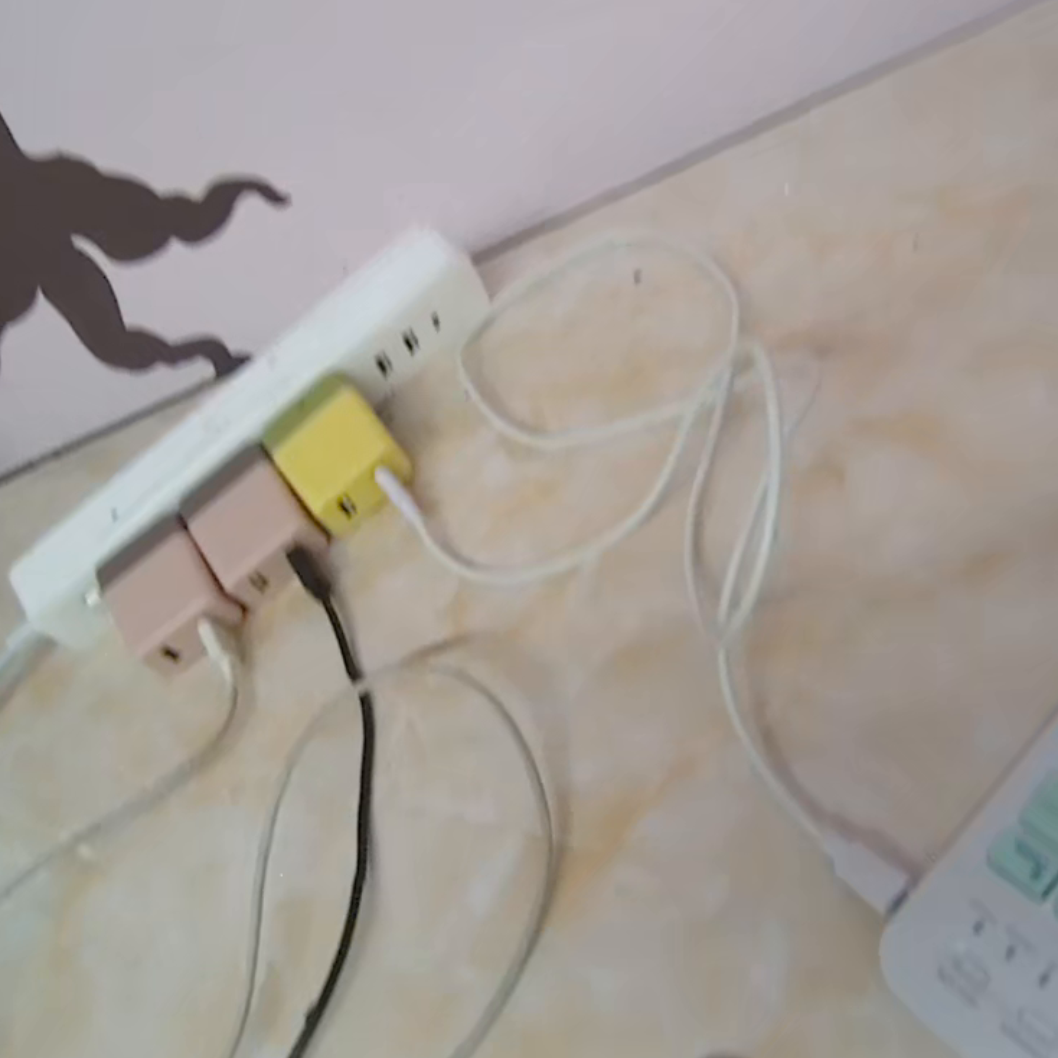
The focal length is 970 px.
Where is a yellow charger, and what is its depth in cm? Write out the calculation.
Pixel: (332, 459)
Endpoints: (298, 408), (375, 512)
Apparent span = sqrt((375 - 298)^2 + (512 - 408)^2) = 129 px
Actual span: about 5.0 cm
Distance = focal length * actual span / apparent span = 970 * 5.0 / 129 = 37.6 cm
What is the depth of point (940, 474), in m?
0.302
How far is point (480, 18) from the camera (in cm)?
41.1
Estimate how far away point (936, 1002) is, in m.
0.228
